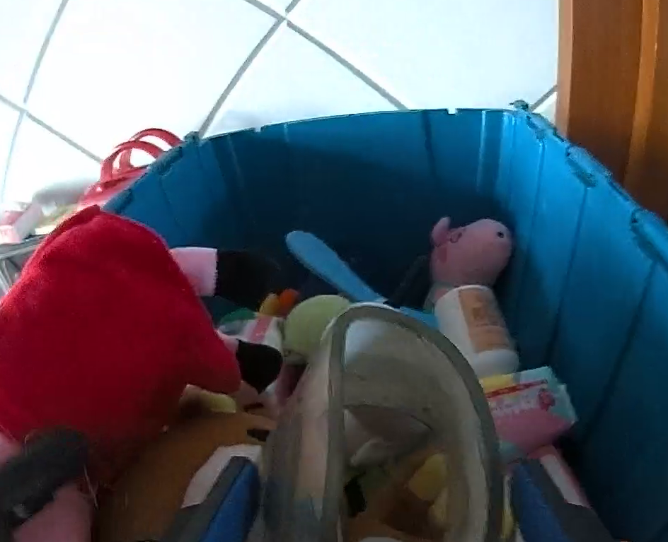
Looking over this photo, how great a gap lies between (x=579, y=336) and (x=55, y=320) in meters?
0.310

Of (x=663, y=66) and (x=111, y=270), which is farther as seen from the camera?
(x=663, y=66)

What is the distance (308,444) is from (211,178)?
1.543ft

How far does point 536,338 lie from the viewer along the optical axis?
0.366 meters

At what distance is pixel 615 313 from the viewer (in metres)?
0.222

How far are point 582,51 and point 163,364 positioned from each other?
0.651 metres

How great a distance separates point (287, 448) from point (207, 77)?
743 millimetres

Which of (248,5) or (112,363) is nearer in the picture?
(112,363)

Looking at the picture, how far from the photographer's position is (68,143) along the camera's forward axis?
772 millimetres

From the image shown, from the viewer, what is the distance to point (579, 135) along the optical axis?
576mm

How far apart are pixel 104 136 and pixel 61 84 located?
0.161 meters

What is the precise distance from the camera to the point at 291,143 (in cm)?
51.3

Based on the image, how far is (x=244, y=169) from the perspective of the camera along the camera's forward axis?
0.534m

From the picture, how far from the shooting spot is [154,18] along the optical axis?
637mm

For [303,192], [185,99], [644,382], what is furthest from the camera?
[185,99]

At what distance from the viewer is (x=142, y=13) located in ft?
2.071

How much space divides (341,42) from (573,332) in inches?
23.01

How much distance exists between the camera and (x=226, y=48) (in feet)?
2.194

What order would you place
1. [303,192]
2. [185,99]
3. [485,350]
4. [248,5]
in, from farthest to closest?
[185,99], [248,5], [303,192], [485,350]

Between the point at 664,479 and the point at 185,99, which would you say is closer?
the point at 664,479

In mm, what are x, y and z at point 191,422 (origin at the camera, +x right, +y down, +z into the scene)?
(-62, 61, 169)

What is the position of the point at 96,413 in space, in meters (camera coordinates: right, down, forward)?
(-0.086, 0.046, 0.132)

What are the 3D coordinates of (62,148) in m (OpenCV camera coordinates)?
(-0.580, -0.285, 0.778)
